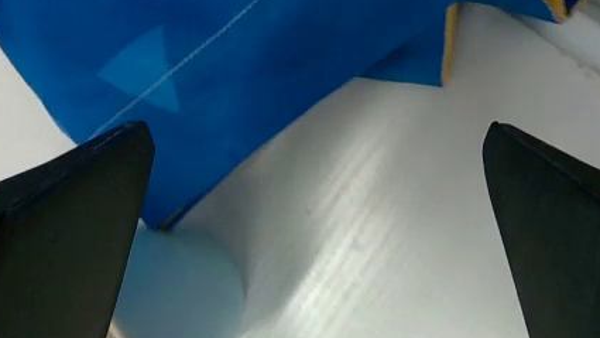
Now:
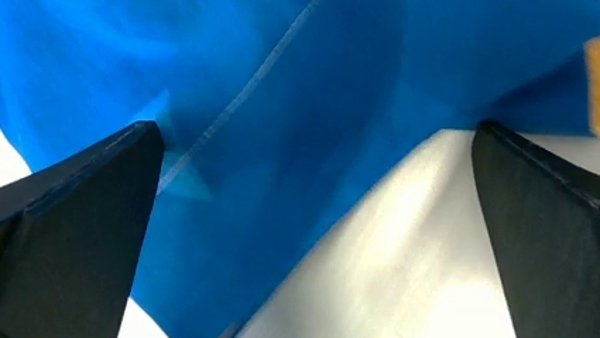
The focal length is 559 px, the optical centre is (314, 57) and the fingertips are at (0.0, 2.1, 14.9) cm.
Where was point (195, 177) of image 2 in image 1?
[171, 92]
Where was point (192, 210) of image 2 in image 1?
[165, 118]
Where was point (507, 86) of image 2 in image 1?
[401, 47]
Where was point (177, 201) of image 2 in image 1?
[153, 110]
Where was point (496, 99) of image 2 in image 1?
[388, 54]
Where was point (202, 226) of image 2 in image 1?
[172, 132]
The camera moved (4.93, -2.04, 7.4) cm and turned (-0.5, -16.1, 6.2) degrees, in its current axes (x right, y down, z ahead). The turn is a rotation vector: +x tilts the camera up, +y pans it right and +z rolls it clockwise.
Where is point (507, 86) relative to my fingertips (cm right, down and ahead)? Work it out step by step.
In image 1: (401, 47)
Lens distortion: small
With the camera's turn undone = (401, 47) rotated by (0.5, 16.1, -6.2) degrees = (572, 22)
Parallax in x = 572 − 507 = 65 px
Pixels from centre = 572 − 314 = 258 px
Depth = (focal length × move right − pixels from centre × move ahead) / parallax = (559 × 4.93 − 258 × 7.4) / 65 = (2755.87 − 1909.2) / 65 = 846.67 / 65 = 13.0 cm
Right of the camera = (x − centre x) × depth / focal length = (507 − 314) × 13.0 / 559 = 4.5 cm
Down from the camera = (y − centre y) × depth / focal length = (86 − 57) × 13.0 / 559 = 0.7 cm
From the fingertips = (right, down, depth) − fingertips = (4.5, 0.7, 13.0) − (0.0, 2.1, 14.9) = (4.5, -1.4, -1.9) cm
Would the fingertips close on that exact spot? no
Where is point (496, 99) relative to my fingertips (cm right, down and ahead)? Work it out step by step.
In image 1: (388, 54)
Lens distortion: small
With the camera's turn undone = (388, 54) rotated by (0.5, 16.1, -6.2) degrees = (557, 31)
Parallax in y = 31 − 99 = -68 px
Pixels from centre = 31 − 57 = -26 px
Depth = (focal length × move down − pixels from centre × move ahead) / parallax = (559 × (-2.04) − (-26) × 7.4) / (-68) = (-1140.36 − (-192.4)) / (-68) = -947.96 / (-68) = 13.9 cm
Right of the camera = (x − centre x) × depth / focal length = (496 − 314) × 13.9 / 559 = 4.5 cm
Down from the camera = (y − centre y) × depth / focal length = (99 − 57) × 13.9 / 559 = 1.0 cm
From the fingertips = (right, down, depth) − fingertips = (4.5, 1.0, 13.9) − (0.0, 2.1, 14.9) = (4.5, -1.1, -1.0) cm
Would the fingertips close on that exact spot? maybe
